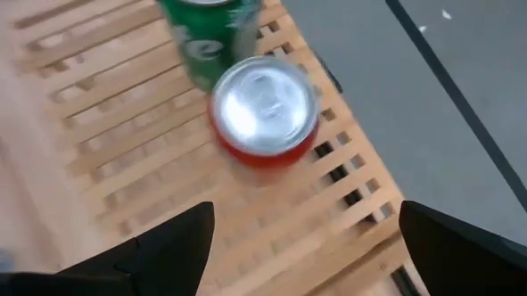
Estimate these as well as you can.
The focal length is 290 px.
Along its own axes, the gripper should go toward the green can at <212, 23> by 5.2 centimeters left and 7.2 centimeters up.
The green can at <212, 23> has a depth from the camera of 17.1 centimeters.
